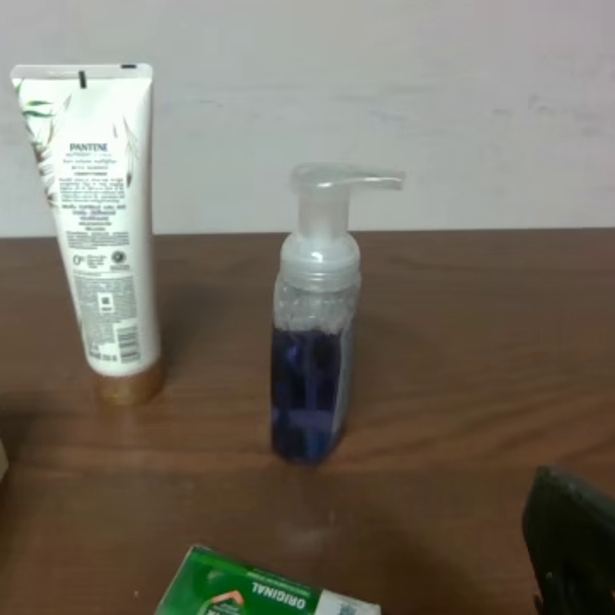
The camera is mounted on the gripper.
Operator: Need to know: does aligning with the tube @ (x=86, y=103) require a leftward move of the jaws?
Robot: Yes.
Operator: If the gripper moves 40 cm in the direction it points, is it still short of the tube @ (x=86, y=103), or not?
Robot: No.
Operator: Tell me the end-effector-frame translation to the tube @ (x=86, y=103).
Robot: Left by 8.7 cm / up by 4.7 cm / forward by 23.5 cm.
